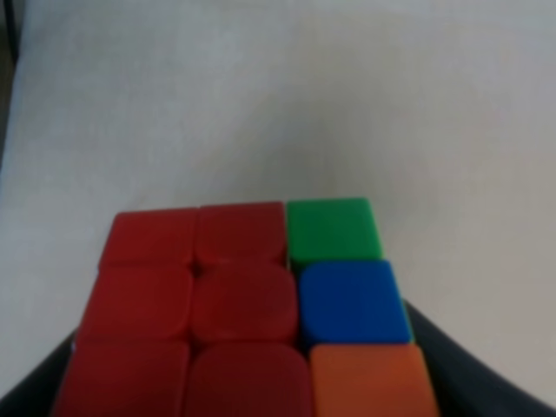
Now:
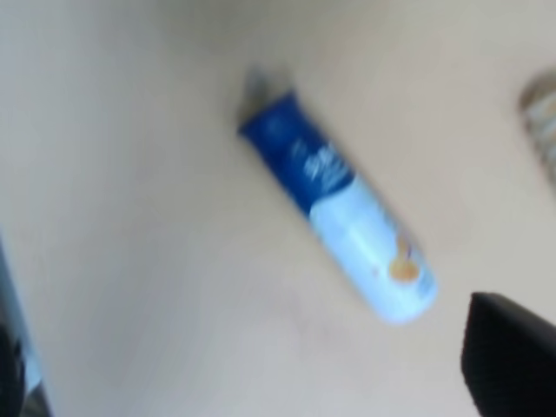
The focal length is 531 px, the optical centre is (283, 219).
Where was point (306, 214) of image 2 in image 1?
out of view
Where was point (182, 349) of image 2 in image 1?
out of view
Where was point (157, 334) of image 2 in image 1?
out of view
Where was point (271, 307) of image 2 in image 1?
out of view
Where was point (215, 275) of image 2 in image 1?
out of view
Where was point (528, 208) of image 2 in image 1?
out of view
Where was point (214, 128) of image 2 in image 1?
out of view
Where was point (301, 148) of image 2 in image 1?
out of view
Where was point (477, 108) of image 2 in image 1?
out of view
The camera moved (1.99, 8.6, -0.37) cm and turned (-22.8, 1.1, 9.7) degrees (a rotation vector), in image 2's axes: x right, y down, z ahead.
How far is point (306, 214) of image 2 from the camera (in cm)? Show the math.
In image 1: out of view, so can't triangulate
Depth: about 35.3 cm
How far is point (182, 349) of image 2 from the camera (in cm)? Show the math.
In image 1: out of view, so can't triangulate
Depth: about 36.8 cm
